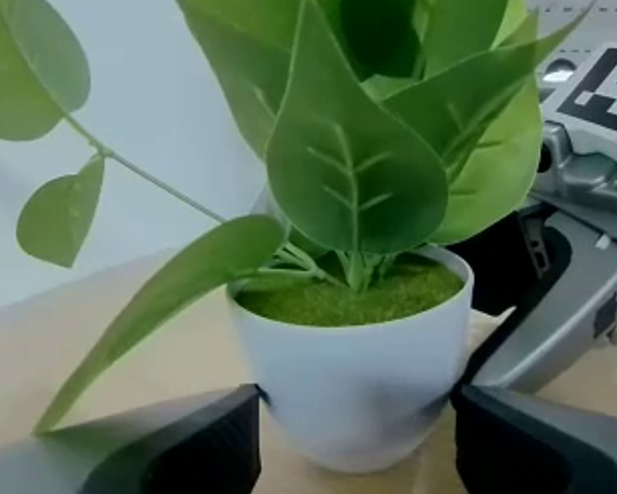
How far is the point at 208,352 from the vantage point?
22.1cm

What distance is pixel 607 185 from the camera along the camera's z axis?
0.310 feet

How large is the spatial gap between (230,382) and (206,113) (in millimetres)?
632

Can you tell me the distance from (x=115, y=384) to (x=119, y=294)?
232 millimetres

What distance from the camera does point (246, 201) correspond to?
0.766 m

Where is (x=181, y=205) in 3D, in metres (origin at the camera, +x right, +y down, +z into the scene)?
(-0.267, -0.086, 0.625)

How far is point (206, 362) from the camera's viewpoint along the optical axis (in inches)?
8.20

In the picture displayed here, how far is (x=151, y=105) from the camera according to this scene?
549mm

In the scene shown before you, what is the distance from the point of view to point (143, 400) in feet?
0.574

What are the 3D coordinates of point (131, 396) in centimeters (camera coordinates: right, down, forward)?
(-11.9, 9.8, 17.9)

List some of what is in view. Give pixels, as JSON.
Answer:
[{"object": "white pot", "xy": [352, 368]}]

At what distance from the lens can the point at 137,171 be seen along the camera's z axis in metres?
0.543

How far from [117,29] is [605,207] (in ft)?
2.408

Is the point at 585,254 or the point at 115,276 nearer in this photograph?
the point at 585,254

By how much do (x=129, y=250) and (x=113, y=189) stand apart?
11.4 centimetres

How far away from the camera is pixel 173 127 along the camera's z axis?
1.947 feet

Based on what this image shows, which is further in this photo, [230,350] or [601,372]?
[230,350]

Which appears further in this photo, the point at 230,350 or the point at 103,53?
the point at 103,53
